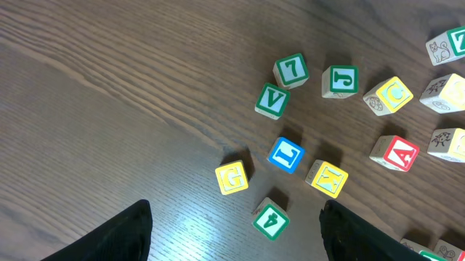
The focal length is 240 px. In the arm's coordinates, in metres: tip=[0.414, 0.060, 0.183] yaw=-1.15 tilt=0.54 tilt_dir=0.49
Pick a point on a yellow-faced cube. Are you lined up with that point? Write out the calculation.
Yellow-faced cube: at (231, 177)
Spot straight below the gripper: (238, 174)
Offset right in the image ≈ -0.008 m
Offset up in the image ≈ -0.003 m
Image right, in the arm's axes = (cos(yaw), sin(yaw)) = (cos(-1.15), sin(-1.15)) = (0.408, -0.913)
Image up, in the arm's axes = (-sin(yaw), cos(yaw)) = (0.913, 0.408)
Move = offset right · image right + offset up · image up = -0.008 · (0.408, -0.913) + (-0.003) · (0.913, 0.408) = (-0.006, 0.006) m
Target = tip + move = (0.414, 0.060) + (-0.006, 0.006) = (0.408, 0.066) m
Distance to move = √((-0.006)² + 0.006²) = 0.008 m
Lined up (within 0.02 m)? 0.008 < 0.02, so yes
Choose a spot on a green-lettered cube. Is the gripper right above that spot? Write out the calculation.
Green-lettered cube: at (273, 98)
Spot straight below the gripper: (238, 174)
Offset right in the image ≈ 0.037 m
Offset up in the image ≈ 0.082 m
Image right, in the arm's axes = (cos(yaw), sin(yaw)) = (cos(-1.15), sin(-1.15)) = (0.408, -0.913)
Image up, in the arm's axes = (-sin(yaw), cos(yaw)) = (0.913, 0.408)
Move = offset right · image right + offset up · image up = 0.037 · (0.408, -0.913) + 0.082 · (0.913, 0.408) = (0.090, 0.000) m
Target = tip + move = (0.414, 0.060) + (0.090, 0.000) = (0.504, 0.060) m
Distance to move = √(0.090² + 0.000²) = 0.090 m
Lined up (within 0.02 m)? 0.090 ≥ 0.02, so no
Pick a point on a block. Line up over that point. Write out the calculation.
Block: at (394, 152)
Spot straight below the gripper: (238, 174)
Offset right in the image ≈ 0.165 m
Offset up in the image ≈ 0.026 m
Image right, in the arm's axes = (cos(yaw), sin(yaw)) = (cos(-1.15), sin(-1.15)) = (0.408, -0.913)
Image up, in the arm's axes = (-sin(yaw), cos(yaw)) = (0.913, 0.408)
Move = offset right · image right + offset up · image up = 0.165 · (0.408, -0.913) + 0.026 · (0.913, 0.408) = (0.091, -0.140) m
Target = tip + move = (0.414, 0.060) + (0.091, -0.140) = (0.505, -0.080) m
Distance to move = √(0.091² + (-0.140)²) = 0.167 m
Lined up before the move (within 0.02 m)? 0.167 ≥ 0.02, so no
